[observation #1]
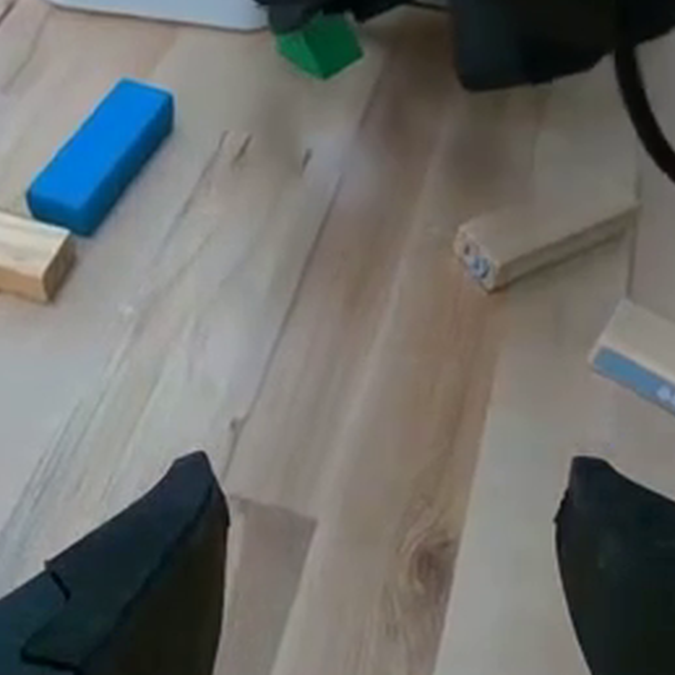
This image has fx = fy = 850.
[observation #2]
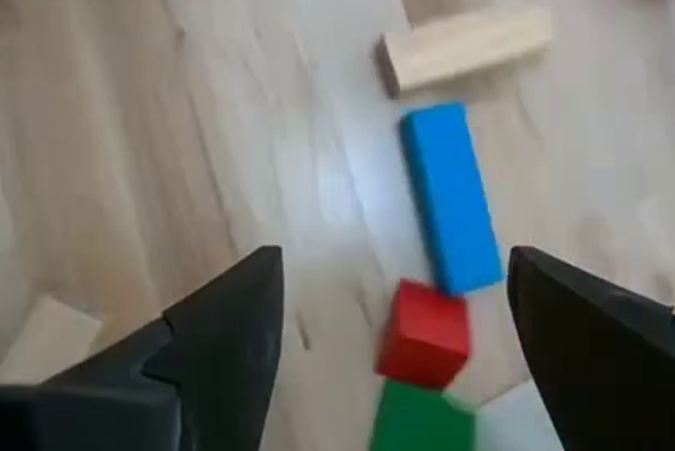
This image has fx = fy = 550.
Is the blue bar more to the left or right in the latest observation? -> right
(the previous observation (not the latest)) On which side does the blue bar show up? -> left
